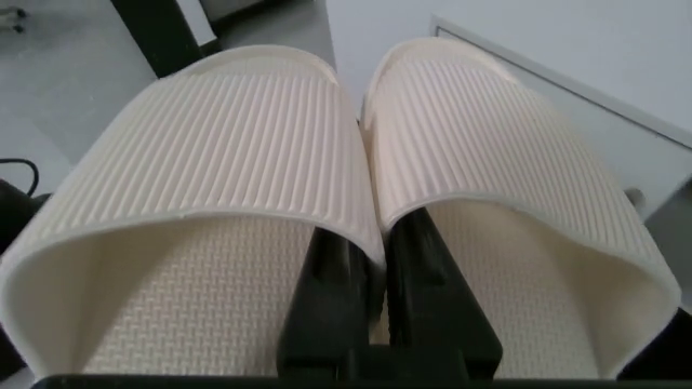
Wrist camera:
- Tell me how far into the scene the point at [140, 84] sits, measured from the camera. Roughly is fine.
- roughly 170 cm
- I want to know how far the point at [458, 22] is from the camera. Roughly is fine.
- roughly 29 cm
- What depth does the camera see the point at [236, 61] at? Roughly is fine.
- roughly 15 cm
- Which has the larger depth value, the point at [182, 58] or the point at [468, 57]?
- the point at [182, 58]
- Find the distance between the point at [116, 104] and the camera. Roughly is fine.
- roughly 164 cm
